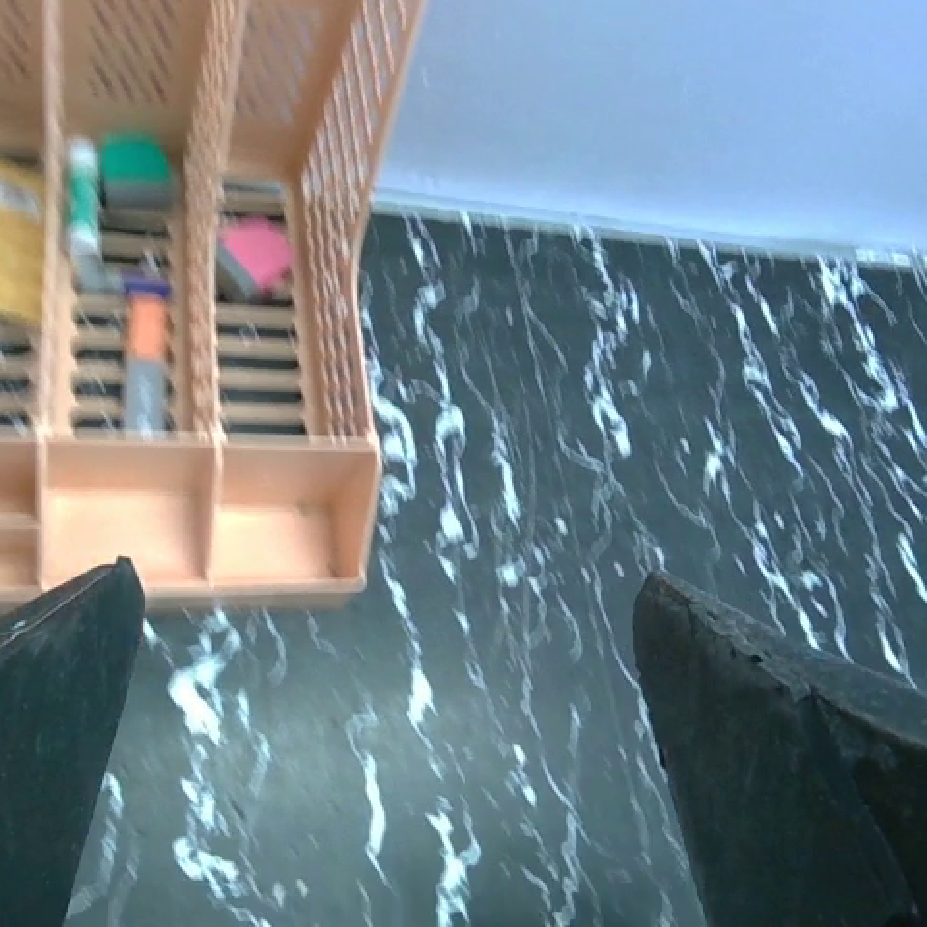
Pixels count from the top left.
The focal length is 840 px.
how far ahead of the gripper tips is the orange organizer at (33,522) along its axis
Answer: 15.3 cm from the fingertips.
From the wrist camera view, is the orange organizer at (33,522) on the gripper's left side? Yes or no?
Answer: yes
